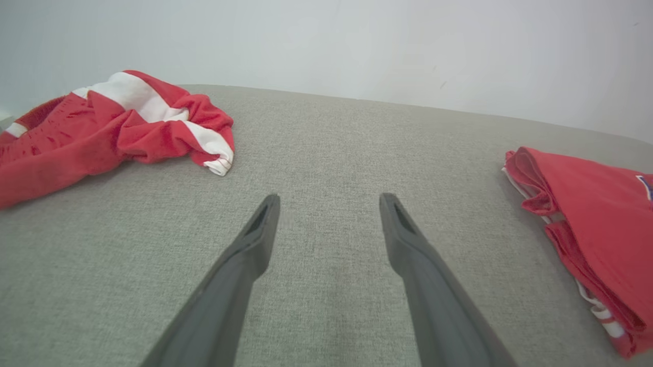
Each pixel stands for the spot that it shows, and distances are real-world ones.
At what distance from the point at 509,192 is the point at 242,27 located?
1.871 feet

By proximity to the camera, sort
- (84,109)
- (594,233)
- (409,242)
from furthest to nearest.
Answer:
(84,109)
(594,233)
(409,242)

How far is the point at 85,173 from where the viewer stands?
19.3 cm

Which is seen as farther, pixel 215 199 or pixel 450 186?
pixel 450 186

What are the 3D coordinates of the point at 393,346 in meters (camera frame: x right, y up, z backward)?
(0.040, -0.091, -0.148)

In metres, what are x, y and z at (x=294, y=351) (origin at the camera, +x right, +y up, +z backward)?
(-0.019, -0.091, -0.142)

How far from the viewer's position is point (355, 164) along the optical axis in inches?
9.99

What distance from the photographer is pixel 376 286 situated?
0.17 metres

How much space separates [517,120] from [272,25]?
0.51 metres

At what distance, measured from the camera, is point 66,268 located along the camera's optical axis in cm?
15.9

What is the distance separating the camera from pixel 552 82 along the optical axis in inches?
22.29

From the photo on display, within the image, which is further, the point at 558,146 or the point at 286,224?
the point at 558,146

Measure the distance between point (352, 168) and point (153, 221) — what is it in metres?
0.18

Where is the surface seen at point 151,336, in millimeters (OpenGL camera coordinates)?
(-102, -82, -140)

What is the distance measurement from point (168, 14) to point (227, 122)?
42.6cm

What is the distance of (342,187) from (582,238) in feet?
0.62

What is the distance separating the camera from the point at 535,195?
0.692 feet

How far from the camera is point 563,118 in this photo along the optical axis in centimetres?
62.2

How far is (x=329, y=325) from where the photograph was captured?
0.15m

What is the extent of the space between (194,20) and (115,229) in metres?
0.52

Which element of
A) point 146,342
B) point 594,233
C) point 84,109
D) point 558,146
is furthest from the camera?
point 558,146

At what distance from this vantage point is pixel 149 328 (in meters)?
0.14
